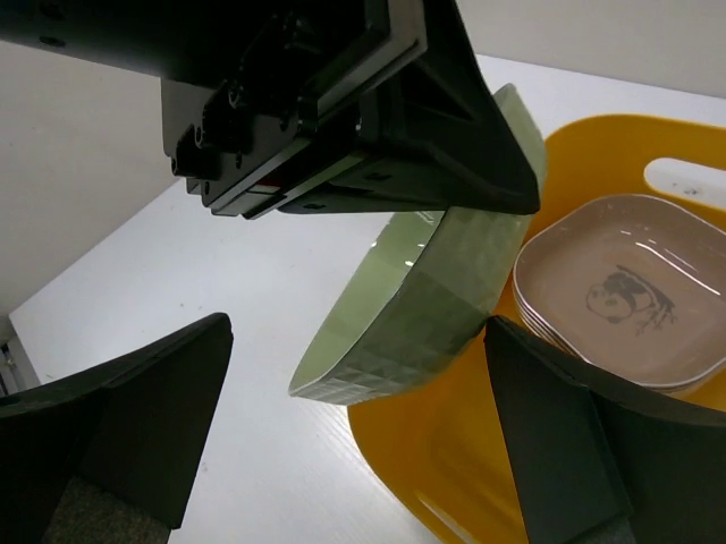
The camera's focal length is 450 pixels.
Q1. teleop check: sideways distance from claw to the brown plate near (624,278)?
A1. 20 centimeters right

Q2. How deep is the brown plate near (624,278) relative to the fingertips, in the gripper's pointing direction?
A2. Roughly 13 centimeters

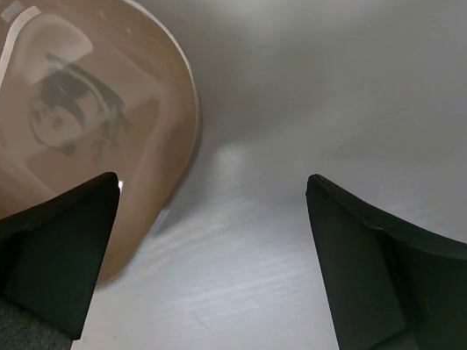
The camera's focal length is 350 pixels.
Q3. teleop check: sideways distance from claw to the brown plate near (65,87)?
A3. 8 centimeters left

Q4. How deep is the brown plate near (65,87) relative to the fingertips, in the gripper's pointing direction?
A4. Roughly 5 centimeters

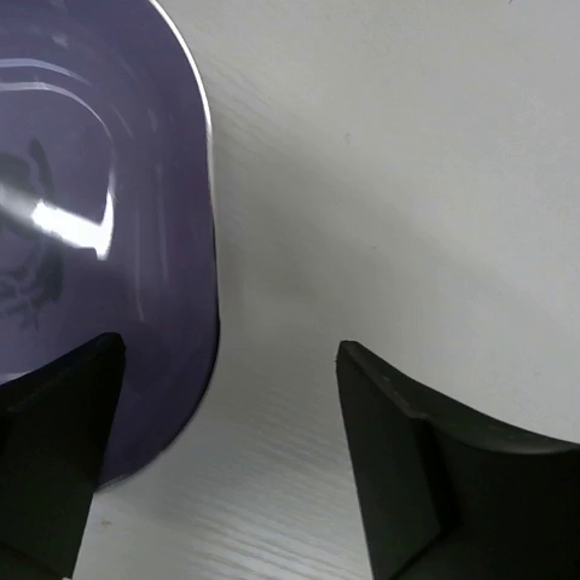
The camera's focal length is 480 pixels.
Q5. teleop check: sideways distance from claw to the lilac plate near (35,145)?
A5. 6 centimeters left

Q6. How deep is the lilac plate near (35,145) relative to the fingertips, in the gripper's pointing direction?
A6. Roughly 5 centimeters

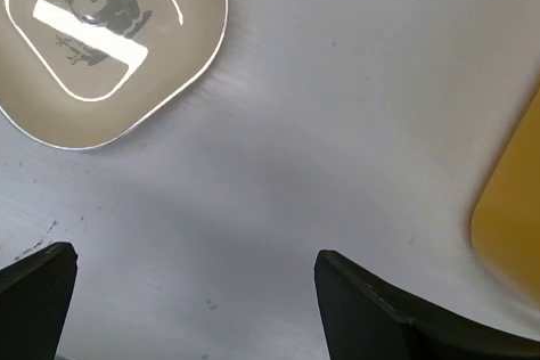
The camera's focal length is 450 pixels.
Q7. teleop check: sideways distance from claw to the pale yellow plate near (82,27)?
A7. 7 centimeters left

Q8. How deep is the pale yellow plate near (82,27) relative to the fingertips, in the gripper's pointing direction?
A8. Roughly 17 centimeters

